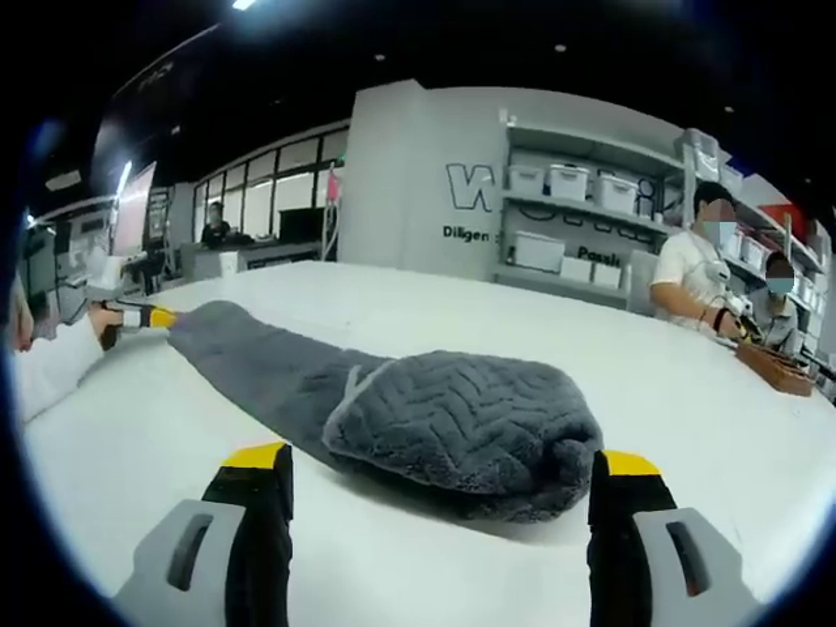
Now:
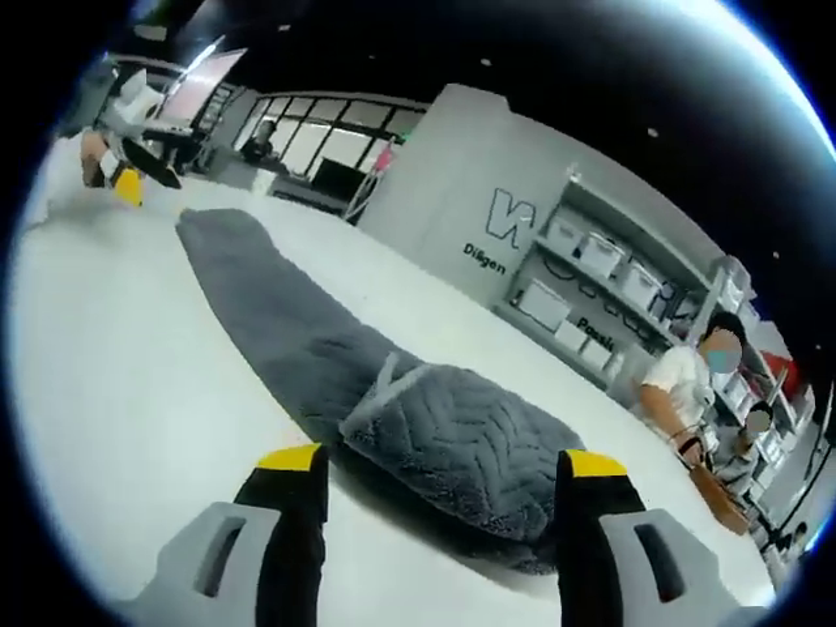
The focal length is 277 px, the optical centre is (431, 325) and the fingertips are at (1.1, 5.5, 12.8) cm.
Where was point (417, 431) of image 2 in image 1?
[374, 422]
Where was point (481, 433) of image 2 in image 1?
[437, 404]
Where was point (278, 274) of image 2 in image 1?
[260, 341]
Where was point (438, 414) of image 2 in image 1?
[393, 401]
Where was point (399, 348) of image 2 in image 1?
[376, 357]
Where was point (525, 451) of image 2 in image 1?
[496, 405]
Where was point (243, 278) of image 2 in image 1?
[233, 357]
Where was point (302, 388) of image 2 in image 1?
[301, 422]
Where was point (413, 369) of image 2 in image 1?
[372, 371]
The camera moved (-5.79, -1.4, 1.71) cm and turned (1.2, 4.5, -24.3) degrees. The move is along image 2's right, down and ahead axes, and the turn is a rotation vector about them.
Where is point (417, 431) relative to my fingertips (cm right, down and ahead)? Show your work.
In image 1: (374, 422)
Lens distortion: small
Without the rotation = (374, 422) rotated by (-1.2, -4.5, 24.3) degrees = (314, 393)
Disparity in x = 314 − 417 = -103 px
Pixels from centre = 314 − 431 = -117 px
Depth = (focal length × move right − pixels from centre × move ahead) / disparity = (277 × (-5.79) − (-117) × 1.71) / (-103) = (-1603.83 − (-200.07)) / (-103) = -1403.76 / (-103) = 13.6 cm
Right of the camera ≈ -0.8 cm
Down from the camera ≈ 5.5 cm
From the fingertips = (right, down, depth) − fingertips = (-0.8, 5.5, 13.6) − (1.1, 5.5, 12.8) = (-1.9, 0.0, 0.8) cm
Would the fingertips close on that exact spot? maybe
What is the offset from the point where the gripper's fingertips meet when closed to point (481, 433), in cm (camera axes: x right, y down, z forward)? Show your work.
In image 1: (437, 404)
Lens distortion: small
Without the rotation = (437, 404) rotated by (-1.2, -4.5, 24.3) degrees = (381, 401)
Disparity in x = 381 − 481 = -100 px
Pixels from centre = 381 − 431 = -50 px
Depth = (focal length × move right − pixels from centre × move ahead) / disparity = (277 × (-5.79) − (-50) × 1.71) / (-100) = (-1603.83 − (-85.5)) / (-100) = -1518.33 / (-100) = 15.2 cm
Right of the camera ≈ 2.9 cm
Down from the camera ≈ 6.3 cm
From the fingertips = (right, down, depth) − fingertips = (2.9, 6.3, 15.2) − (1.1, 5.5, 12.8) = (1.8, 0.8, 2.4) cm
Would the fingertips close on that exact spot? no
